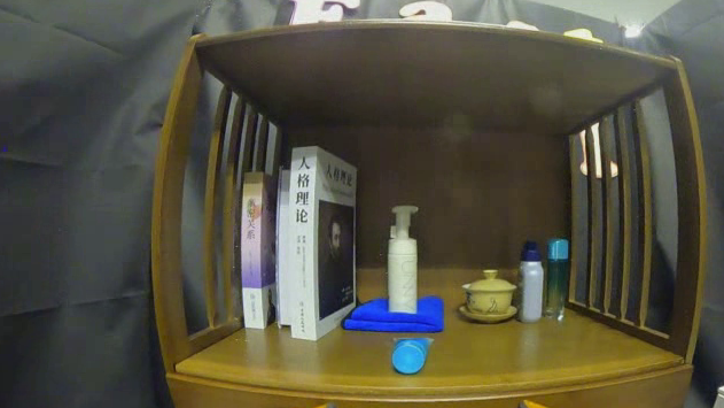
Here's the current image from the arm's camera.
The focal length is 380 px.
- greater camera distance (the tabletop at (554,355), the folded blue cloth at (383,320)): The folded blue cloth.
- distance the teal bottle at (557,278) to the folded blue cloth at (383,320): 28.3 cm.
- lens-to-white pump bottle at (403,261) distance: 54.4 cm.
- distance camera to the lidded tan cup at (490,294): 50.6 cm.
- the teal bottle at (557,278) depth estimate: 52.1 cm.
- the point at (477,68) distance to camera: 41.7 cm.
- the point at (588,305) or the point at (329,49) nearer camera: The point at (329,49).
